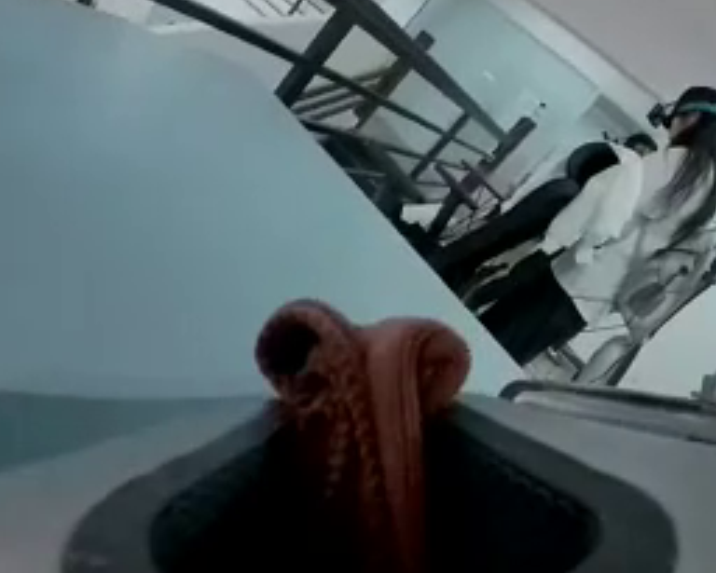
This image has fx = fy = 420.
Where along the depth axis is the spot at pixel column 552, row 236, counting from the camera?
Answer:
The spot at pixel column 552, row 236 has a depth from the camera of 1062 mm.
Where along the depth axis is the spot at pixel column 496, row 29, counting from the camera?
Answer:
The spot at pixel column 496, row 29 has a depth from the camera of 4421 mm.
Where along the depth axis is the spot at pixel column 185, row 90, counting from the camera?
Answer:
The spot at pixel column 185, row 90 has a depth from the camera of 494 mm.
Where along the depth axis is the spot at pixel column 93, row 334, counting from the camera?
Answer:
The spot at pixel column 93, row 334 has a depth from the camera of 213 mm.
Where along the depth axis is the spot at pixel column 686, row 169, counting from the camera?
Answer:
The spot at pixel column 686, row 169 has a depth from the camera of 1084 mm.
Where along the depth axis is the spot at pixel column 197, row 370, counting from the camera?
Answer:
The spot at pixel column 197, row 370 has a depth from the camera of 249 mm.
